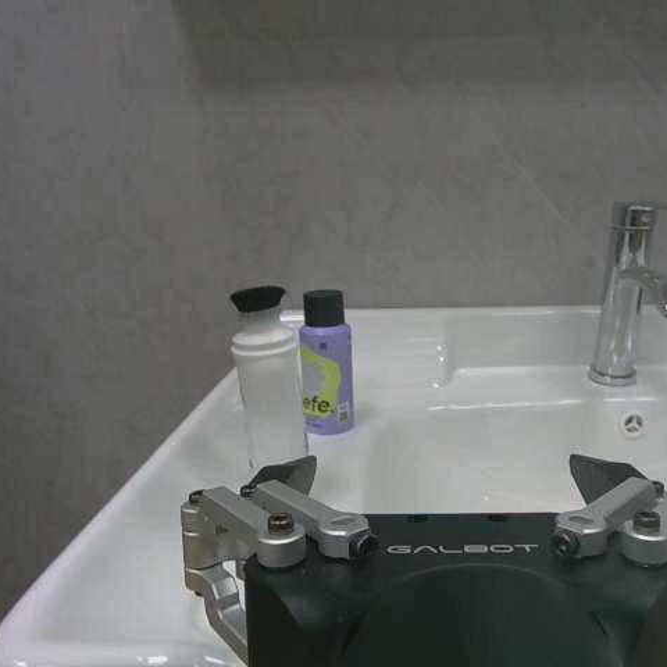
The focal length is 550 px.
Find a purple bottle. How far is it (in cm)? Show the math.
Position in the image: (327, 361)
Edge pixels: (324, 289), (328, 434)
Span in pixels = √((328 − 324)² + (434 − 289)²) = 145 px
Real span ≈ 12.1 cm
Depth = focal length × real span / span in pixels = 550 × 12.1 / 145 = 45.9 cm
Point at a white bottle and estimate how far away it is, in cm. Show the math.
Position in the image: (264, 377)
Edge pixels: (239, 381), (300, 372)
Span in pixels = √((300 − 239)² + (381 − 372)²) = 62 px
Real span ≈ 3.8 cm
Depth = focal length × real span / span in pixels = 550 × 3.8 / 62 = 33.7 cm
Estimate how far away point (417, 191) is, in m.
0.604
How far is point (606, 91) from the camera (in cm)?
57.7
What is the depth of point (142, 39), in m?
0.558
